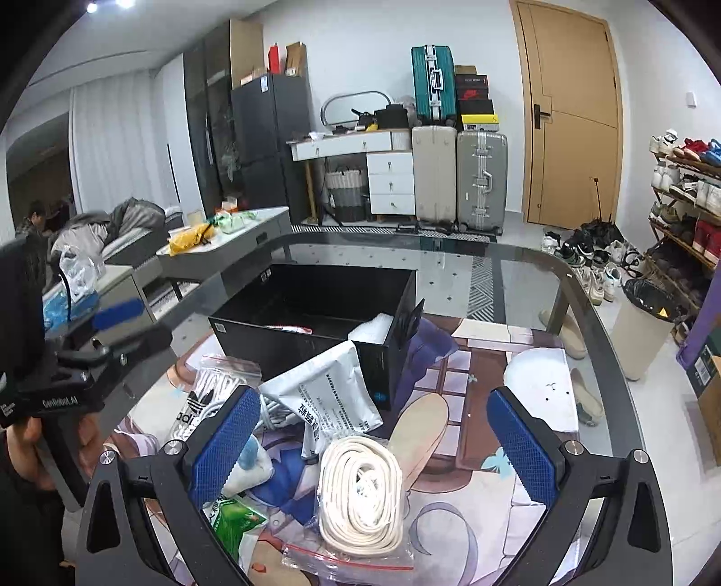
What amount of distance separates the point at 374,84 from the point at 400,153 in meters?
0.79

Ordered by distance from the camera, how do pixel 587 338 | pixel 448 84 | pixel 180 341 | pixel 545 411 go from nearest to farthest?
pixel 545 411, pixel 587 338, pixel 180 341, pixel 448 84

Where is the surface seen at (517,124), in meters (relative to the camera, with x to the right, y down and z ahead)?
(1.134, -1.488, 1.600)

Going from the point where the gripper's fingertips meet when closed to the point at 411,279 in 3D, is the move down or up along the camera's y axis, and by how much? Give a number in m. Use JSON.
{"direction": "up", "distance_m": 0.068}

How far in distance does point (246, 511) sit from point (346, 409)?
0.353 feet

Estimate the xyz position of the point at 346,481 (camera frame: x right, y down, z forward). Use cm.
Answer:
(-1.8, 10.7, 15.1)

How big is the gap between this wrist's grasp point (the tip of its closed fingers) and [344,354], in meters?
0.06

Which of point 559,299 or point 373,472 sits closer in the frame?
point 373,472

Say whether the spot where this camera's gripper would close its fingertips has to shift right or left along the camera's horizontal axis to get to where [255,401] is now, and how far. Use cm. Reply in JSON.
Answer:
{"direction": "left", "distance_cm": 4.8}

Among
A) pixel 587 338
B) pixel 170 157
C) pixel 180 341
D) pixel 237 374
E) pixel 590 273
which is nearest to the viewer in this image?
pixel 237 374

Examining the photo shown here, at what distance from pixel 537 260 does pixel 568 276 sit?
9.2 cm

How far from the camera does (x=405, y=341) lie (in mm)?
250

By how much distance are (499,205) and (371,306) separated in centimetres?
173.3

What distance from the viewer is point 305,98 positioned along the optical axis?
1.90 m

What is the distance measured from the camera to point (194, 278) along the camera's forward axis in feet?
3.57

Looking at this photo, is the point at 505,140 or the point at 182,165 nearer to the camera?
the point at 505,140

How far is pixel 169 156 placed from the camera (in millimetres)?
2212

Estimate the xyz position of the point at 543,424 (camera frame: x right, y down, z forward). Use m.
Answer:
(0.057, 0.037, 0.074)

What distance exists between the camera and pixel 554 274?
44.0cm

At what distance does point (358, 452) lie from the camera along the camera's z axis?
170 mm

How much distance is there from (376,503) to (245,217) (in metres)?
1.45

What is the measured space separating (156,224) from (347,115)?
5.666 feet

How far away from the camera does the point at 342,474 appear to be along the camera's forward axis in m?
0.15

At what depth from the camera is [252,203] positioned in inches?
89.70

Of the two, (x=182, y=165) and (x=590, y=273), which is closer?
(x=590, y=273)

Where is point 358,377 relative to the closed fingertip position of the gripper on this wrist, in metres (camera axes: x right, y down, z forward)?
(-0.012, 0.009, 0.059)

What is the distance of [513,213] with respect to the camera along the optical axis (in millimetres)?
2053
